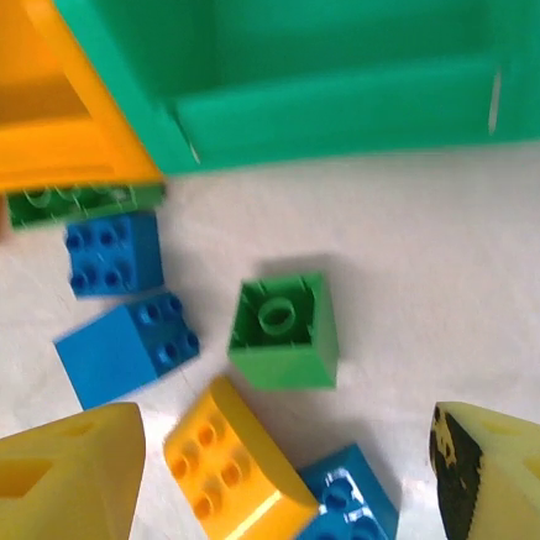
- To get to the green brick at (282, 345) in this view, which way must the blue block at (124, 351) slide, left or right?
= right
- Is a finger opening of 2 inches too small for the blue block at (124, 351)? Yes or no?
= no
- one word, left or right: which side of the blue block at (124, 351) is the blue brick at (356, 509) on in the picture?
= right
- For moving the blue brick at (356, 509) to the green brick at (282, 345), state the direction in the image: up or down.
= up
